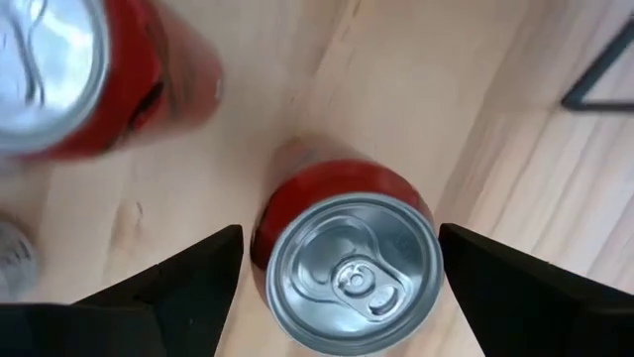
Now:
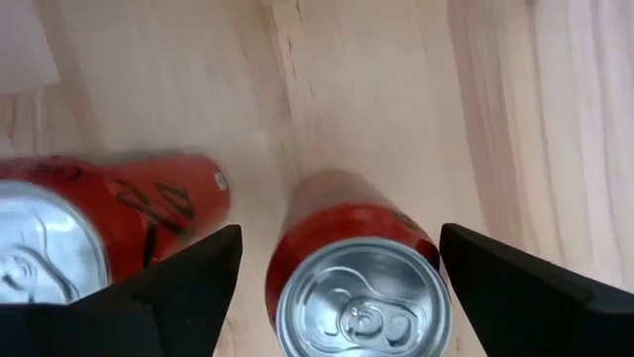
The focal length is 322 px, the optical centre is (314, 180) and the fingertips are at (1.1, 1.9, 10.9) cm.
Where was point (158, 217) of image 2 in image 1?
[169, 78]
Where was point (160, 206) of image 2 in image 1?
[174, 69]
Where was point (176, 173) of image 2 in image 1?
[193, 50]
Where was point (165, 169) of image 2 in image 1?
[190, 40]
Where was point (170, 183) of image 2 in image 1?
[188, 56]
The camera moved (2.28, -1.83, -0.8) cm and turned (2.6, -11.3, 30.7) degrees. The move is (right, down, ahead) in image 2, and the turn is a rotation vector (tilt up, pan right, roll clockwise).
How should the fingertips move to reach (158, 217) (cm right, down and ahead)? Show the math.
In image 1: (169, 78)
Lens distortion: small
Without the rotation = (169, 78) rotated by (-2.6, 11.3, -30.7) degrees = (214, 165)
Disparity in x = 214 - 158 = 56 px
Pixels from centre = 214 - 314 = -100 px
Depth = (focal length * move right - pixels from centre * move ahead) / disparity = (322 * 2.28 - (-100) * (-0.8)) / 56 = (734.16 - 80) / 56 = 654.16 / 56 = 11.7 cm
Right of the camera = (x - centre x) * depth / focal length = (158 - 314) * 11.7 / 322 = -5.7 cm
Down from the camera = (y - centre y) * depth / focal length = (217 - 180) * 11.7 / 322 = 1.3 cm
From the fingertips = (right, down, depth) - fingertips = (-5.7, 1.3, 11.7) - (1.1, 1.9, 10.9) = (-6.8, -0.6, 0.8) cm
Is that point where the fingertips would close? no
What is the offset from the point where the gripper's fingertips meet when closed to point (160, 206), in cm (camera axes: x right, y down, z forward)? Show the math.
In image 1: (174, 69)
Lens distortion: small
Without the rotation = (174, 69) rotated by (-2.6, 11.3, -30.7) degrees = (213, 156)
Disparity in x = 213 - 160 = 53 px
Pixels from centre = 213 - 314 = -101 px
Depth = (focal length * move right - pixels from centre * move ahead) / disparity = (322 * 2.28 - (-101) * (-0.8)) / 53 = (734.16 - 80.8) / 53 = 653.36 / 53 = 12.3 cm
Right of the camera = (x - centre x) * depth / focal length = (160 - 314) * 12.3 / 322 = -5.9 cm
Down from the camera = (y - centre y) * depth / focal length = (206 - 180) * 12.3 / 322 = 1.0 cm
From the fingertips = (right, down, depth) - fingertips = (-5.9, 1.0, 12.3) - (1.1, 1.9, 10.9) = (-7.0, -0.9, 1.4) cm
Is that point where the fingertips would close? no
